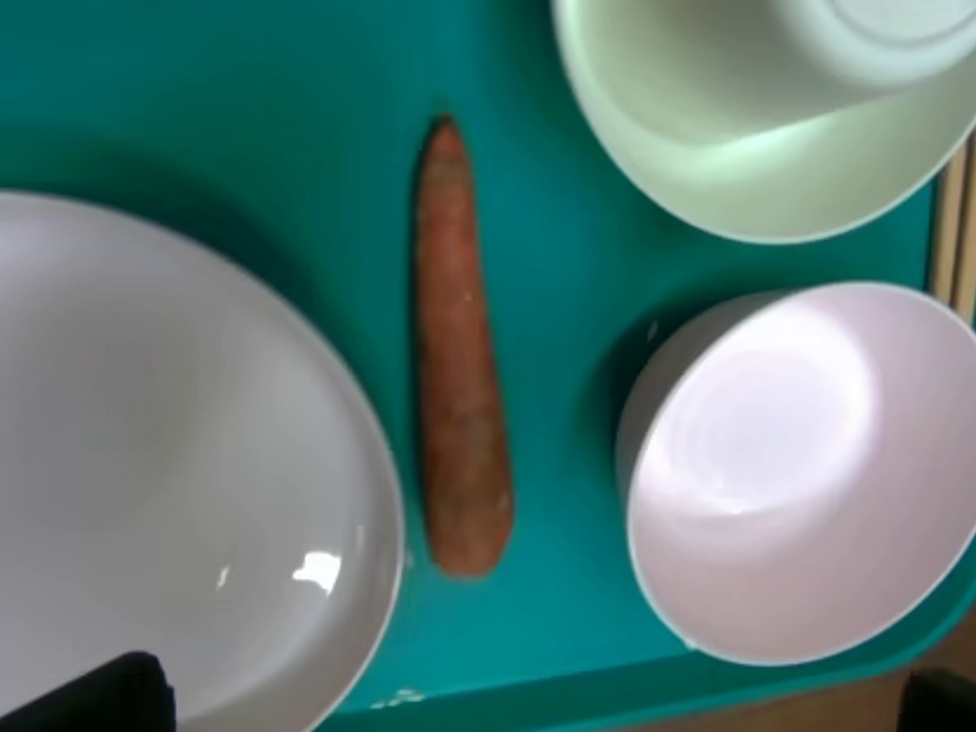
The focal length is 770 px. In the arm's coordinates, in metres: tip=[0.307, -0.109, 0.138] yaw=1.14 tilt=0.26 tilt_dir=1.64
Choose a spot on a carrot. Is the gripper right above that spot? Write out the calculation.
Carrot: pixel (465, 437)
Going straight down, the gripper lands at: (429, 397)
Gap right in the image ≈ 0.009 m
Gap up in the image ≈ -0.011 m
Image right, in the arm's axes = (cos(yaw), sin(yaw)) = (cos(1.14), sin(1.14)) = (0.418, 0.909)
Image up, in the arm's axes = (-sin(yaw), cos(yaw)) = (-0.909, 0.418)
Move = gap right · image right + gap up · image up = 0.009 · (0.418, 0.909) + (-0.011) · (-0.909, 0.418) = (0.014, 0.004) m
Target = tip + move = (0.307, -0.109) + (0.014, 0.004) = (0.321, -0.105) m
Length of the move = √(0.014² + 0.004²) = 0.015 m
Lined up (within 0.02 m)? 0.015 < 0.02, so yes
